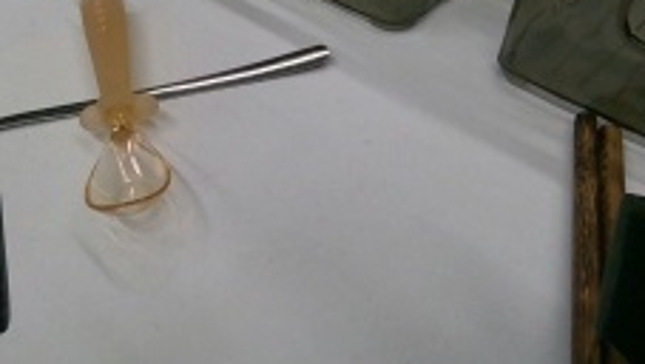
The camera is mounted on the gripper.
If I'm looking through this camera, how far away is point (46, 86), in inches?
About 8.9 in.
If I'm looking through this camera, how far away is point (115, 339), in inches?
About 6.3 in.
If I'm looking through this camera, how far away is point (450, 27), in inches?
About 9.9 in.
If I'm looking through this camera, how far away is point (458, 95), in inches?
About 8.9 in.
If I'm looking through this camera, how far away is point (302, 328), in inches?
About 6.5 in.
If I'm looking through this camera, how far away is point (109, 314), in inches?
About 6.5 in.
